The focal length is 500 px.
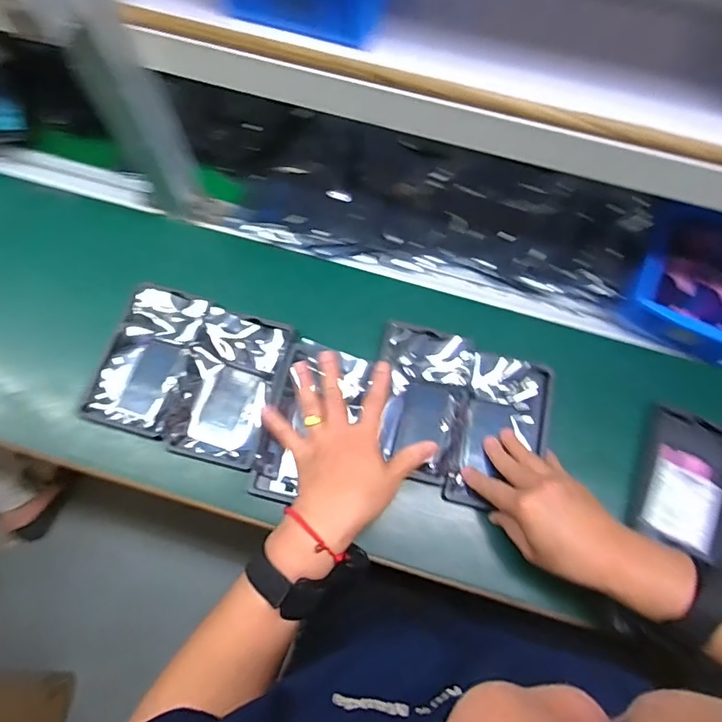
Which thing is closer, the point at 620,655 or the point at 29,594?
the point at 620,655

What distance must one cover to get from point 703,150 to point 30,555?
138.7 centimetres

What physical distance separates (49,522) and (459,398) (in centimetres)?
104.3

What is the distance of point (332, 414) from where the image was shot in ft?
1.49

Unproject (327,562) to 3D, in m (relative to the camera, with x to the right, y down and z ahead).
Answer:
(-0.026, 0.157, 0.388)

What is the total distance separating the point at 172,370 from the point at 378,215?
0.959 feet

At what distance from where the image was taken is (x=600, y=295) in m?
0.56

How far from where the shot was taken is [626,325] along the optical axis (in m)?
0.55

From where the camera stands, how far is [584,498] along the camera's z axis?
415 mm

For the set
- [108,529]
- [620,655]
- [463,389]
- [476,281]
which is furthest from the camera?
[108,529]

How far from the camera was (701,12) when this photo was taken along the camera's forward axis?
0.40 m

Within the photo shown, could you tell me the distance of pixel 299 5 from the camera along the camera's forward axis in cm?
36.7

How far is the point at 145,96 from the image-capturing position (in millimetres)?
444

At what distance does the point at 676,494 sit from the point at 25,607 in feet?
4.42

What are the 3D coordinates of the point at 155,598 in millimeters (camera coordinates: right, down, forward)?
(-492, 569, 1193)

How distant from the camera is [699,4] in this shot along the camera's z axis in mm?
396

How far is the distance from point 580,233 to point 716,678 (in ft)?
1.37

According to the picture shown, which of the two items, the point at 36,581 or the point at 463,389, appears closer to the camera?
the point at 463,389

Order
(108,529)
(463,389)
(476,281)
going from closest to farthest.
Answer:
(463,389), (476,281), (108,529)

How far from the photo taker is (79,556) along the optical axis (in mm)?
1147

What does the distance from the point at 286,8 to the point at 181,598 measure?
4.030 feet

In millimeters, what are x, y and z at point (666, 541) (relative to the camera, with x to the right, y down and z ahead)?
(297, 176, 482)

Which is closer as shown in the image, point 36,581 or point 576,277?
point 576,277
